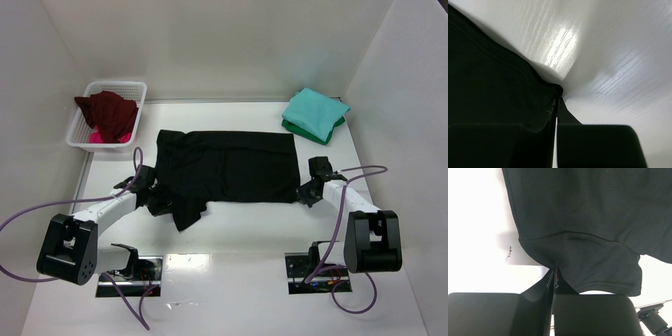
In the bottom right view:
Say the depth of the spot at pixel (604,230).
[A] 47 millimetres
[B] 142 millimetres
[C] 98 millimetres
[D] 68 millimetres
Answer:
[B] 142 millimetres
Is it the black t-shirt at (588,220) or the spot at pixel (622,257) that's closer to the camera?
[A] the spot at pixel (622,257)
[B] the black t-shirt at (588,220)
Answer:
[B] the black t-shirt at (588,220)
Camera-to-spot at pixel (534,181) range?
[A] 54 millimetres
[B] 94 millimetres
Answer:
[B] 94 millimetres
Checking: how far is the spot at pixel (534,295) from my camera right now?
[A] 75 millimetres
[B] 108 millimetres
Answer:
[A] 75 millimetres
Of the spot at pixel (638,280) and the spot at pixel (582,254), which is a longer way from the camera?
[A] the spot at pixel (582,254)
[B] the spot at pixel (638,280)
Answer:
[B] the spot at pixel (638,280)
